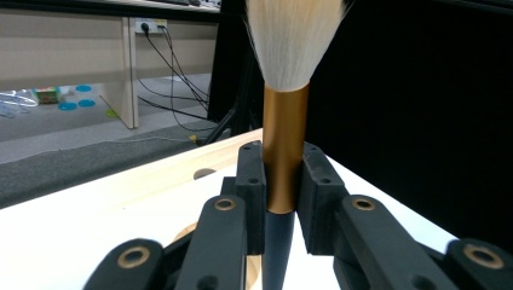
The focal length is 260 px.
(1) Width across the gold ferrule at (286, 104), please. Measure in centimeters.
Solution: 1.4
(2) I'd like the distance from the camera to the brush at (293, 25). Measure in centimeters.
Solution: 7.0
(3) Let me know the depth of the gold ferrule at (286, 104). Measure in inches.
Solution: 3.2
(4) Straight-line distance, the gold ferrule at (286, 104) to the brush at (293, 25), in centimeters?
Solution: 2.3
